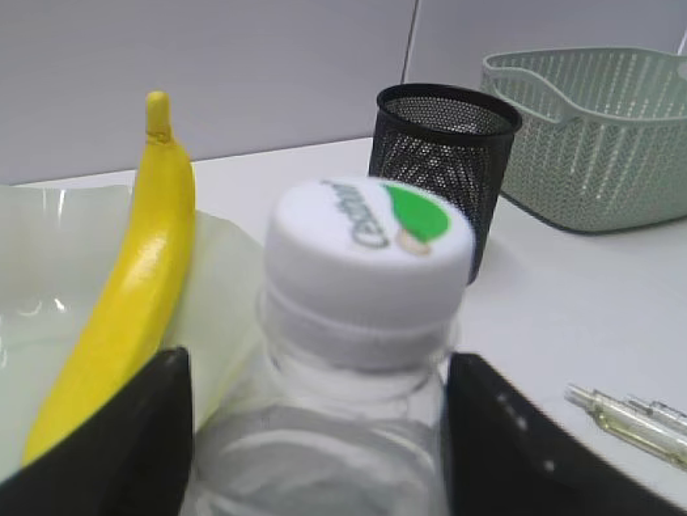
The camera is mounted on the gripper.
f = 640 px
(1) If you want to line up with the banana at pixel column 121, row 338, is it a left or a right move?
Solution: left
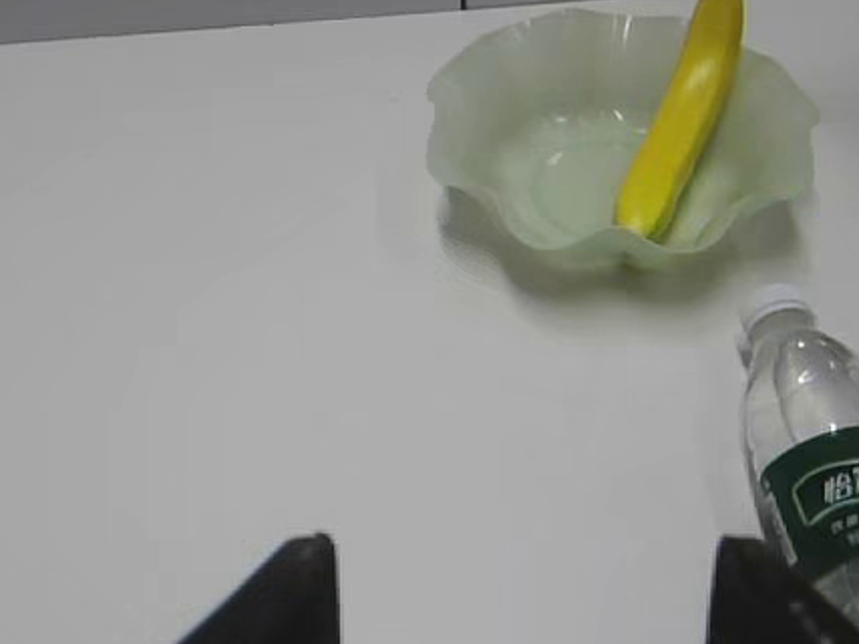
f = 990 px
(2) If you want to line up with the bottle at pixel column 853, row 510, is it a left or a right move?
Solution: right
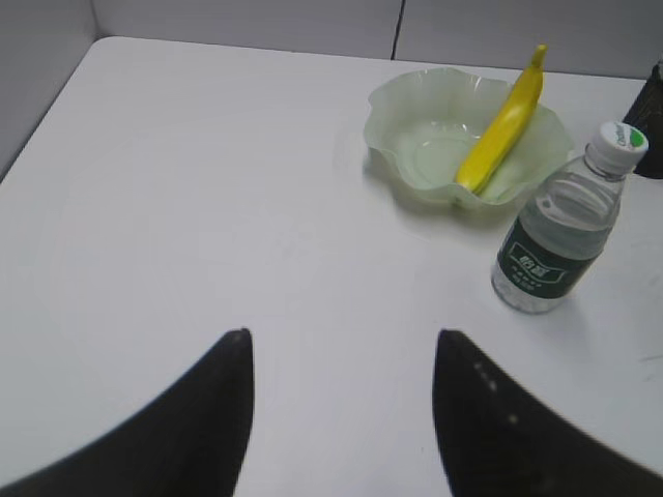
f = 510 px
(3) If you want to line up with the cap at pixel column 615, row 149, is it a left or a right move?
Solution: right
